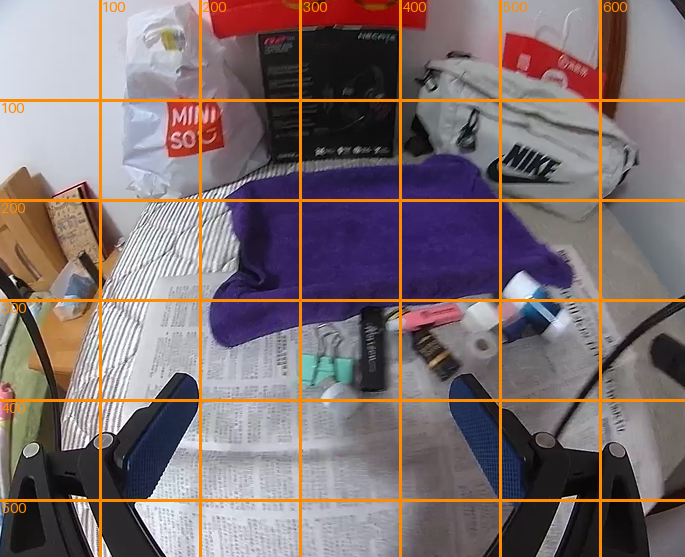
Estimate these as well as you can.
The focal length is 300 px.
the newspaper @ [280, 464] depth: 18.5 centimetres
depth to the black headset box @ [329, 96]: 40.6 centimetres
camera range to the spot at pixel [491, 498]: 16.0 centimetres
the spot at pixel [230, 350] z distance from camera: 25.4 centimetres
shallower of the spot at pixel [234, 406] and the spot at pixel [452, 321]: the spot at pixel [234, 406]
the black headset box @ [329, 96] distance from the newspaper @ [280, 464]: 47.2 centimetres
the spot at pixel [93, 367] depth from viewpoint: 23.0 centimetres
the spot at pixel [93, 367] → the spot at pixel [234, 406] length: 17.9 centimetres
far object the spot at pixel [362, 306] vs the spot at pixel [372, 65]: the spot at pixel [372, 65]
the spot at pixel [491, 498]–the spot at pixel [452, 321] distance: 16.7 centimetres
